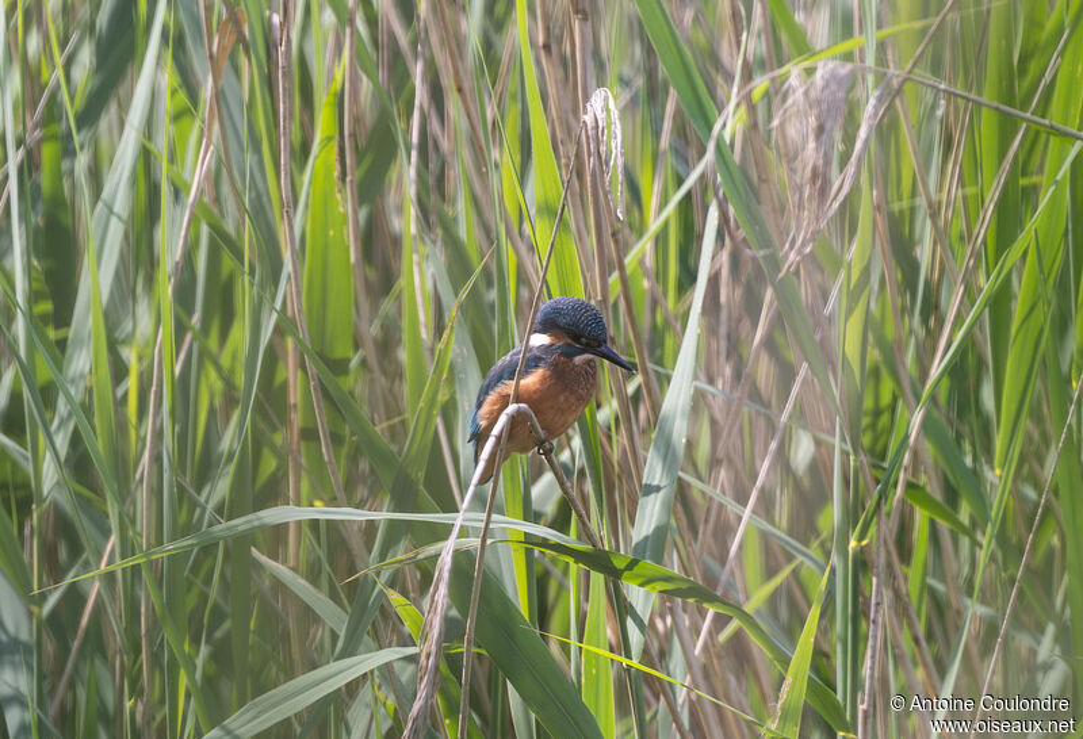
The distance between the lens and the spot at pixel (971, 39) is 1025 mm.
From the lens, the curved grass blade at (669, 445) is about 901 mm away.
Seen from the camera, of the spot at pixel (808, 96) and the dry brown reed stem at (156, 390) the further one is the dry brown reed stem at (156, 390).
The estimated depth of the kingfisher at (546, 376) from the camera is 1002 mm.
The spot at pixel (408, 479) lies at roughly 874 mm from the camera.
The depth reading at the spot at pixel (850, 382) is 914 mm.
